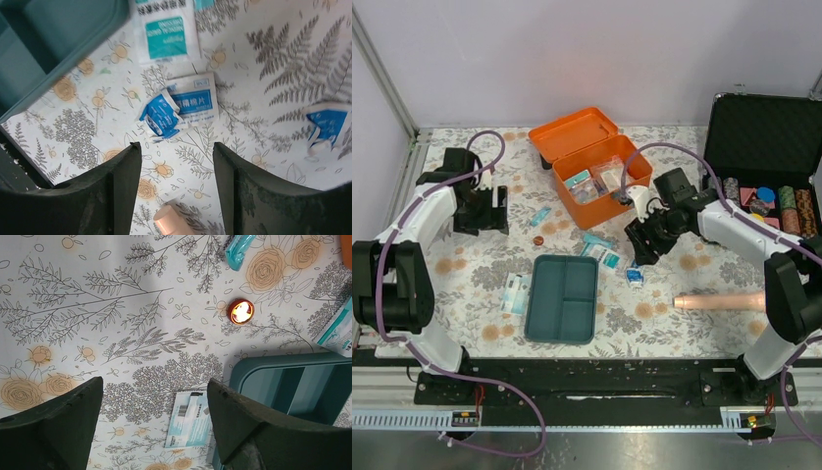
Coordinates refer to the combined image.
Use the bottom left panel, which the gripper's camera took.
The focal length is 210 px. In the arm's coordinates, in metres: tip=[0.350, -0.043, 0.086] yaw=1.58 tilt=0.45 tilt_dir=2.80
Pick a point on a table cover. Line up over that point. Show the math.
Table cover: pixel (95, 308)
Spot straight below the gripper: (142, 341)
Offset right in the picture ≈ -0.043 m
Offset up in the picture ≈ 0.035 m
Picture right, in the arm's axes = (cos(yaw), sin(yaw)) = (cos(1.58), sin(1.58)) = (-0.009, 1.000)
Picture up, in the arm's axes = (-sin(yaw), cos(yaw)) = (-1.000, -0.009)
Move = offset right × picture right + offset up × picture up = -0.043 × (-0.009, 1.000) + 0.035 × (-1.000, -0.009) = (-0.035, -0.043) m
New position = tip + move = (0.350, -0.043) + (-0.035, -0.043) = (0.315, -0.086) m
Distance to move = √((-0.035)² + (-0.043)²) = 0.055 m
Lined up before moving (within 0.02 m)? 0.055 ≥ 0.02, so no
